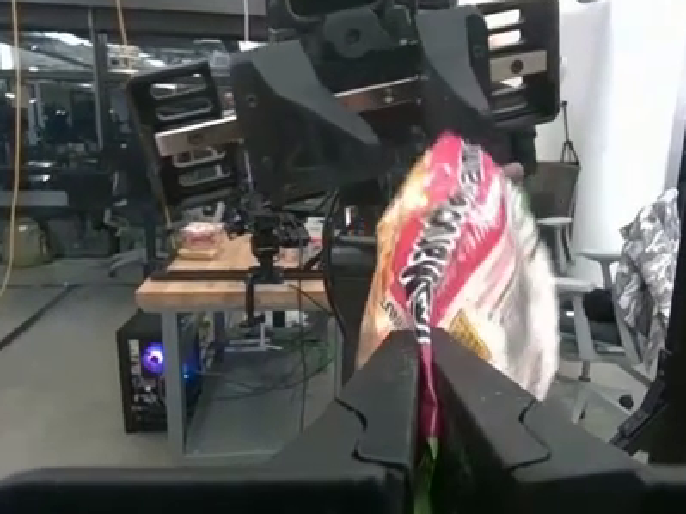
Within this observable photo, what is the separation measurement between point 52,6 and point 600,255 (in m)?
4.055

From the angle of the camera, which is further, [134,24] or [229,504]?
[134,24]

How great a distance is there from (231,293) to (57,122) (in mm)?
3191

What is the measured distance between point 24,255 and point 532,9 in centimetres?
499.9

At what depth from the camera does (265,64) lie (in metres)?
0.206

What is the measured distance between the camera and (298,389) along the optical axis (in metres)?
2.711

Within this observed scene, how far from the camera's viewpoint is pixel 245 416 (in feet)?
8.159

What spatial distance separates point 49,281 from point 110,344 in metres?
1.501

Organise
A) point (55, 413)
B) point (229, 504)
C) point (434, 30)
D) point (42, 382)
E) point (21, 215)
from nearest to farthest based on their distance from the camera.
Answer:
point (229, 504) → point (434, 30) → point (55, 413) → point (42, 382) → point (21, 215)

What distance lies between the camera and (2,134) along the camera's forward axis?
4.220 m

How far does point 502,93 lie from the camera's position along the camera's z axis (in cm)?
26.2

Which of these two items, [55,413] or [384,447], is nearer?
[384,447]

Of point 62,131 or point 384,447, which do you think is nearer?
point 384,447

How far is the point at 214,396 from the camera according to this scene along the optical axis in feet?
8.693

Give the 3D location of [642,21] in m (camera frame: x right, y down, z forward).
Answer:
(1.992, -1.567, 3.577)

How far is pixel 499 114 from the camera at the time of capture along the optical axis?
0.263m

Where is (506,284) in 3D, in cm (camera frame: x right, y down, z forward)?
(3.7, 0.6, 12.3)

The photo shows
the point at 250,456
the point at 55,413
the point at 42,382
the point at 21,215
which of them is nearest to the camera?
the point at 250,456

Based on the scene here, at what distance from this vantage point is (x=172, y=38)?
4.181 metres

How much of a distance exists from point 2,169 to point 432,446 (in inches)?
183.84

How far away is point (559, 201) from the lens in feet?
12.033

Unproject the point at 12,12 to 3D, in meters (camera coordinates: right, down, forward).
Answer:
(-2.360, -1.750, 4.080)

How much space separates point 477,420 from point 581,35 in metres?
4.746
